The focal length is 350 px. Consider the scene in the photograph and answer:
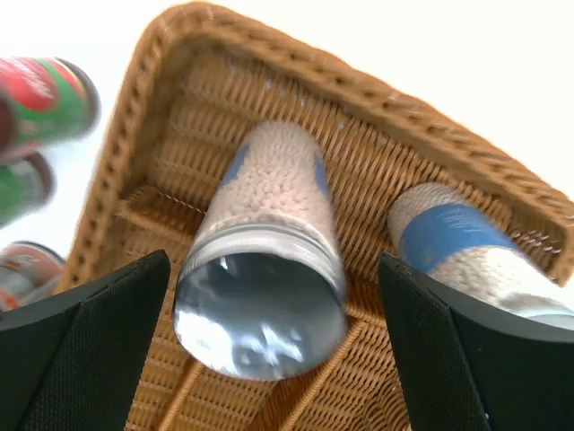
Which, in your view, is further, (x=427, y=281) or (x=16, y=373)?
(x=427, y=281)

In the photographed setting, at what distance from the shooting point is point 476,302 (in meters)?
0.092

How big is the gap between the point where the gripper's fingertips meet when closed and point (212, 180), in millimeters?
121

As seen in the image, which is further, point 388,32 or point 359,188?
point 359,188

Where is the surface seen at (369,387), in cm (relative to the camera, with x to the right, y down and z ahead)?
(8.0, 16.0, 33.6)

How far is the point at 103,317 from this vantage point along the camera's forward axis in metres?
0.098

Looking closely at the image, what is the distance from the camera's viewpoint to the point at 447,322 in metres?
0.085

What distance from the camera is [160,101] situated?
0.650 ft

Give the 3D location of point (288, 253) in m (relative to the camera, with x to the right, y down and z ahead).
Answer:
(0.000, 0.009, 0.101)

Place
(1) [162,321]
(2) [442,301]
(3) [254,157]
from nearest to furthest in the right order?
(2) [442,301] → (3) [254,157] → (1) [162,321]

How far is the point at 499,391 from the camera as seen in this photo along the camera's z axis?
6.5 centimetres

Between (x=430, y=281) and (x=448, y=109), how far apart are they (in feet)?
0.581

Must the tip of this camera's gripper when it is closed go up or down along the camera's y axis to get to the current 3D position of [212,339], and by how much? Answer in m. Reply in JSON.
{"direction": "down", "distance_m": 0.021}

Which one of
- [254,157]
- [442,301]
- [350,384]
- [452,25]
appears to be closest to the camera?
[442,301]

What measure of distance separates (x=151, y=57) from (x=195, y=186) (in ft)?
0.327

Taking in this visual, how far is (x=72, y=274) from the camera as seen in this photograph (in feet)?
0.710

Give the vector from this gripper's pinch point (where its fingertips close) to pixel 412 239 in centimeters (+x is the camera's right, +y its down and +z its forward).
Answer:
(8.2, -0.5, 6.2)

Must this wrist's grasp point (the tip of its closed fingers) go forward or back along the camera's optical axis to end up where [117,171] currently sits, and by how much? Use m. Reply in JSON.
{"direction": "forward", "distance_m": 0.043}

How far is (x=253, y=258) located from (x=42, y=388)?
0.185 feet

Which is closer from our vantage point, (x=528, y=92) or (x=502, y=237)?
(x=502, y=237)

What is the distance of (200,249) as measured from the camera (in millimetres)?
109

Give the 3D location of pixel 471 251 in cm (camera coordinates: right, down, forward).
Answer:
(8.9, 1.5, 16.8)

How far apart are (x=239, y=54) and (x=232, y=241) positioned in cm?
13.4

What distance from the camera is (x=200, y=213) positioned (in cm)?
25.4

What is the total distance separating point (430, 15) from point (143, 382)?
37.5cm

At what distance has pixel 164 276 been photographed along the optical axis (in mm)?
146

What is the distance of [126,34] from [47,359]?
0.210m
